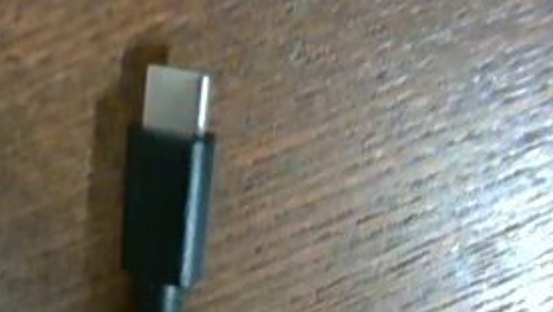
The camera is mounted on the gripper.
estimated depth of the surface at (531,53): 3.5 inches.
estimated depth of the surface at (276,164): 3.4 inches.
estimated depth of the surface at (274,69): 3.3 inches.
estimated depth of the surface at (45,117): 3.1 inches.
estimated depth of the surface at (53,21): 3.0 inches.
